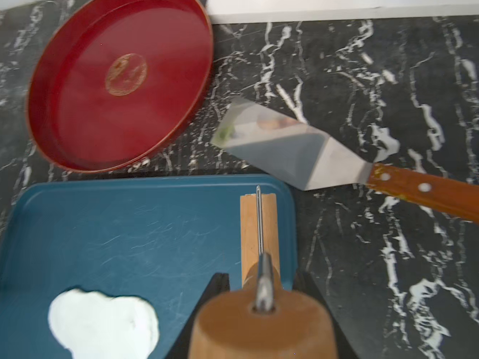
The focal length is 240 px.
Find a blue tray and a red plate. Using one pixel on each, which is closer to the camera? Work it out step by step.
Blue tray: pixel (141, 238), depth ~ 29.0 cm
Red plate: pixel (120, 81), depth ~ 37.7 cm
Compare the depths: 29.0 < 37.7
Answer: blue tray
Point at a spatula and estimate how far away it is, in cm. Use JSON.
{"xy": [285, 147], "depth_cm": 29.4}
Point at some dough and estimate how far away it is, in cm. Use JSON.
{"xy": [101, 326], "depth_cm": 26.5}
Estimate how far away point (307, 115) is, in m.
0.30
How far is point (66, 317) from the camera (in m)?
0.28
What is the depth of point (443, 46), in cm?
29.3
